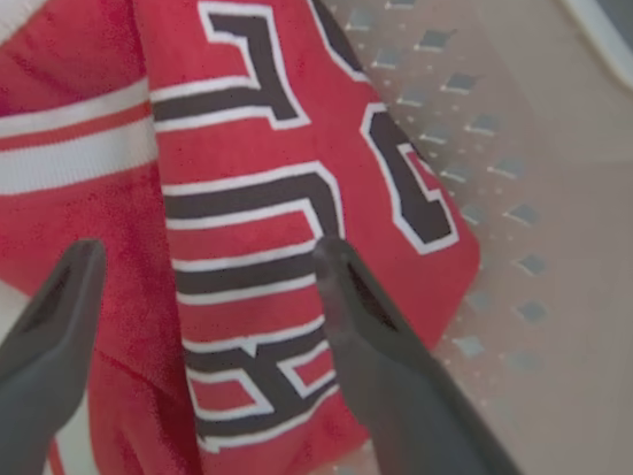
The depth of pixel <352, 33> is 140 mm.
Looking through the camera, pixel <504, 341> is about 142 mm away.
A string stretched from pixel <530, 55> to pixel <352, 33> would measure 41 mm.
